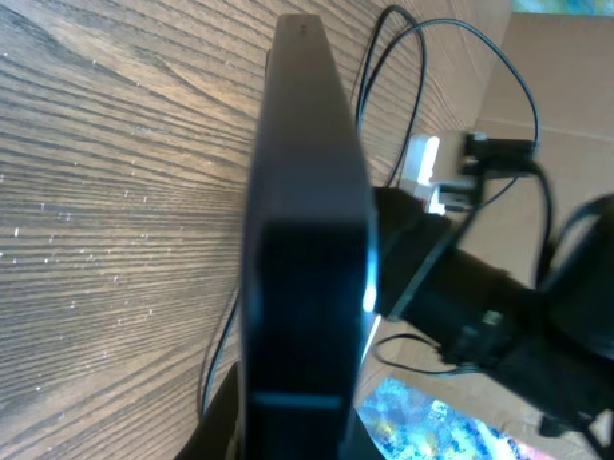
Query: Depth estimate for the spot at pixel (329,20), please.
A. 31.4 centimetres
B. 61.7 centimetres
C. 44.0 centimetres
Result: A.
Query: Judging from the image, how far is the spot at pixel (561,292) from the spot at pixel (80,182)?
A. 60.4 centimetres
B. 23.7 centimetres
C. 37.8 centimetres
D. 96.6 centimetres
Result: B.
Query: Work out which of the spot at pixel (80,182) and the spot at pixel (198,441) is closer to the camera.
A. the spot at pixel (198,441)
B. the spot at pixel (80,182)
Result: A.
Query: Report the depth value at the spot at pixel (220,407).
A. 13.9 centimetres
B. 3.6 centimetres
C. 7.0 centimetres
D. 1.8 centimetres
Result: C.
